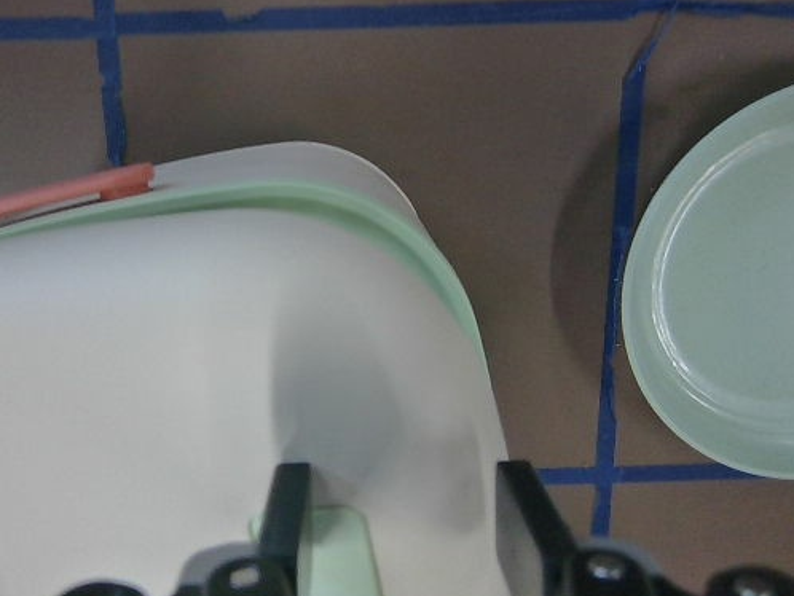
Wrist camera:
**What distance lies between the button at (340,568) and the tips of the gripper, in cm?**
Something like 2.0 cm.

